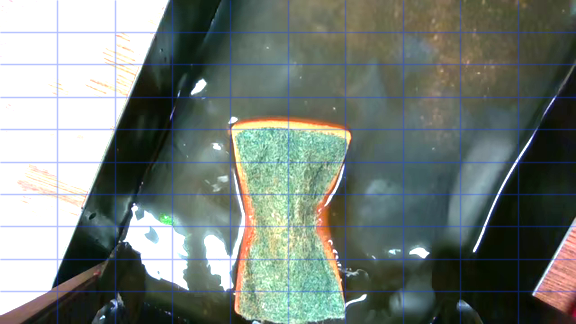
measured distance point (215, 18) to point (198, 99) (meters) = 0.042
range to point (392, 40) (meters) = 0.151
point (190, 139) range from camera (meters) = 0.154
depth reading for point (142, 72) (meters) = 0.124
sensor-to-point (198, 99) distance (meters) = 0.152
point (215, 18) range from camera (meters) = 0.148
